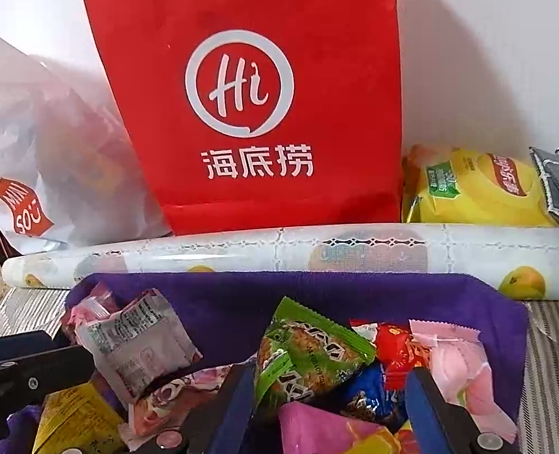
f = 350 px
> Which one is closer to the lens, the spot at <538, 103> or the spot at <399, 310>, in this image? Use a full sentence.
In this photo, of the spot at <538, 103> and the spot at <399, 310>, the one closer to the camera is the spot at <399, 310>.
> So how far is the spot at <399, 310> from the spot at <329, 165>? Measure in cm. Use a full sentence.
The distance from the spot at <399, 310> to the spot at <329, 165> is 11.7 cm.
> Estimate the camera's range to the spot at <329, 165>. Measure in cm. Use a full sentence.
The spot at <329, 165> has a depth from the camera of 25.5 cm.
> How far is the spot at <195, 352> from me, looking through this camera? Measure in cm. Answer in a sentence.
The distance from the camera to the spot at <195, 352> comes out to 24.0 cm.
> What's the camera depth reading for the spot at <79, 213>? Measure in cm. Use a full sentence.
From the viewpoint of this photo, the spot at <79, 213> is 31.7 cm away.
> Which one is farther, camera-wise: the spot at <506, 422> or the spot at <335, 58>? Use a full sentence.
Of the spot at <506, 422> and the spot at <335, 58>, the one with the larger depth is the spot at <335, 58>.
